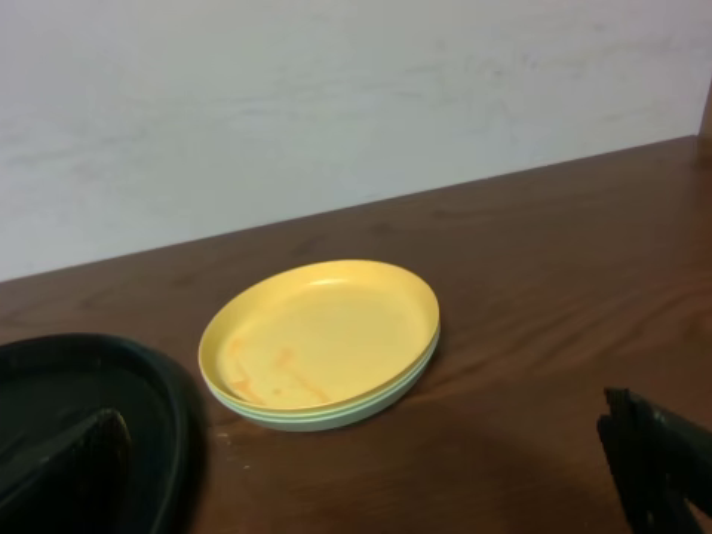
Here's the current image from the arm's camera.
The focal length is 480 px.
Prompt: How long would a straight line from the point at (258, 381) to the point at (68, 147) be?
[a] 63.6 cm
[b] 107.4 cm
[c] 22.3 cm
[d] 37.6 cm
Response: d

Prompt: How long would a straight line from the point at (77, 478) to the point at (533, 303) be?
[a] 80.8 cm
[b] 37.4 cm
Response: b

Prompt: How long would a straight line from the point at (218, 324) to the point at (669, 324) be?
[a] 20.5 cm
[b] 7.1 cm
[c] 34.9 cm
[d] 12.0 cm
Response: c

